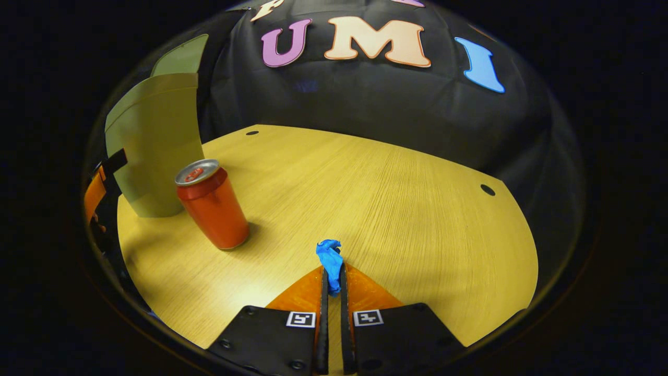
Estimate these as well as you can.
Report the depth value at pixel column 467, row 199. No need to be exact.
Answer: Approximately 27 cm.
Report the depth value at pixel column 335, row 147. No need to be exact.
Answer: Approximately 46 cm.
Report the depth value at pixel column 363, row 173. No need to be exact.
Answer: Approximately 34 cm.
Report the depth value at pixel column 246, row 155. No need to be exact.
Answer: Approximately 41 cm.
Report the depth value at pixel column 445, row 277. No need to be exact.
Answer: Approximately 14 cm.
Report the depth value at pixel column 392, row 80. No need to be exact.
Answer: Approximately 36 cm.
